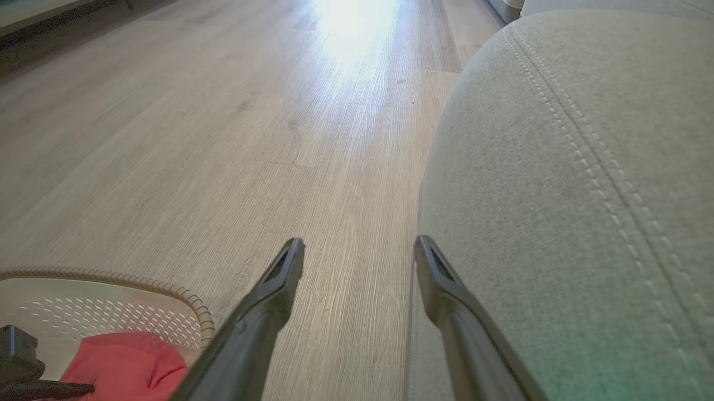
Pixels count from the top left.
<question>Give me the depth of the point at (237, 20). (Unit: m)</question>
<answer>The point at (237, 20) sits about 1.297 m away.</answer>
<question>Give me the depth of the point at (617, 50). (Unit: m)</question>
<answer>The point at (617, 50) sits about 0.147 m away.</answer>
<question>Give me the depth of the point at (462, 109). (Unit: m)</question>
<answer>The point at (462, 109) sits about 0.254 m away.</answer>
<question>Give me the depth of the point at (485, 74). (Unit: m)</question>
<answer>The point at (485, 74) sits about 0.236 m away.</answer>
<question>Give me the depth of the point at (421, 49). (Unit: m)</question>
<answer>The point at (421, 49) sits about 1.085 m away.</answer>
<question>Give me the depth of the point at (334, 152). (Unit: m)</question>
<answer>The point at (334, 152) sits about 0.646 m away.</answer>
